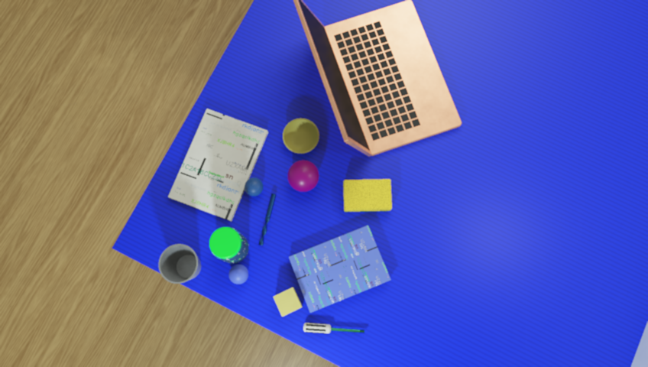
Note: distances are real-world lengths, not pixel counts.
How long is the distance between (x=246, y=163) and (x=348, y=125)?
25.8 cm

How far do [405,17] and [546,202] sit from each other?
52.0 cm

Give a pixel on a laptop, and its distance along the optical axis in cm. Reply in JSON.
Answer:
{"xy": [380, 77], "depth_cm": 128.3}

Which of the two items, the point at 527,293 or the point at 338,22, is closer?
the point at 527,293

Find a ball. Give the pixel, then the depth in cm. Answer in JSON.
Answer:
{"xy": [302, 176], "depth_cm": 118.1}

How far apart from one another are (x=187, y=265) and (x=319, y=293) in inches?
11.15

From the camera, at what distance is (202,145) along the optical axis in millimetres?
1251

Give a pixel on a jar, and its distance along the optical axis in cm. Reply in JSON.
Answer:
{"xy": [228, 245], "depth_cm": 110.4}

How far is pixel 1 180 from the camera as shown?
1.875 metres

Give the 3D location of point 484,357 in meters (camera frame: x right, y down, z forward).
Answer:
(0.327, 0.355, 1.170)

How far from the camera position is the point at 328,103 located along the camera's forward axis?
1283mm

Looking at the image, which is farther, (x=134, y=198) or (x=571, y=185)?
(x=134, y=198)

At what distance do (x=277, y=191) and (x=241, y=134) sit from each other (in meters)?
0.149

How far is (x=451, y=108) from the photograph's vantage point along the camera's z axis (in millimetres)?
1268

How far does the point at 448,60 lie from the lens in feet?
4.279

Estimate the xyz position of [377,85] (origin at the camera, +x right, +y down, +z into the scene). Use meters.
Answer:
(0.118, -0.219, 1.278)

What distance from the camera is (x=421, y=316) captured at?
3.894 feet

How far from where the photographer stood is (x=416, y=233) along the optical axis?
4.011ft

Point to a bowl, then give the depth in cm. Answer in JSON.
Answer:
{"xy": [300, 135], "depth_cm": 126.4}

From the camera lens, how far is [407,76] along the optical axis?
4.211 feet
